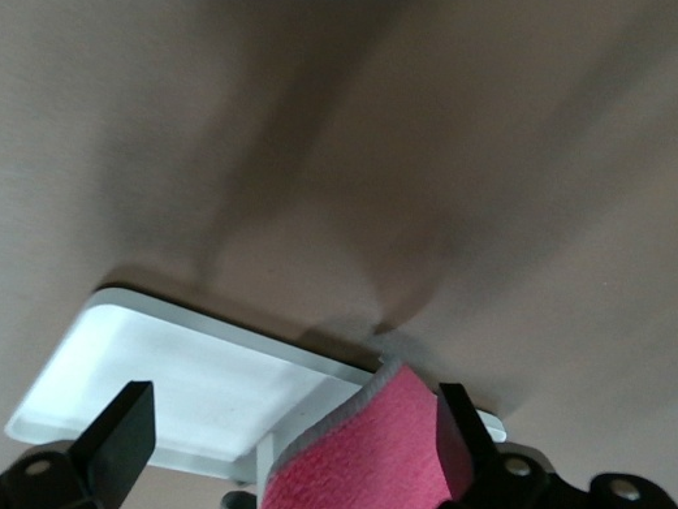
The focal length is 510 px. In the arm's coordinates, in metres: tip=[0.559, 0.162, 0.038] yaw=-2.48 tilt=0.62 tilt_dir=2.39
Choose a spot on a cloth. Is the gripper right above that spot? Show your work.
Cloth: pixel (365, 453)
Spot straight below the gripper: (289, 288)
Gap right in the picture ≈ 0.023 m
Gap up in the picture ≈ -0.041 m
Picture right, in the arm's axes = (cos(yaw), sin(yaw)) = (cos(-2.48), sin(-2.48)) = (-0.789, -0.614)
Picture up, in the arm's axes = (-sin(yaw), cos(yaw)) = (0.614, -0.789)
Move = gap right × picture right + gap up × picture up = 0.023 × (-0.789, -0.614) + (-0.041) × (0.614, -0.789) = (-0.043, 0.018) m
Goal = tip + move = (0.559, 0.162) + (-0.043, 0.018) = (0.516, 0.180) m
Length of the move = √((-0.043)² + 0.018²) = 0.047 m
Lined up (within 0.02 m)? 0.047 ≥ 0.02, so no
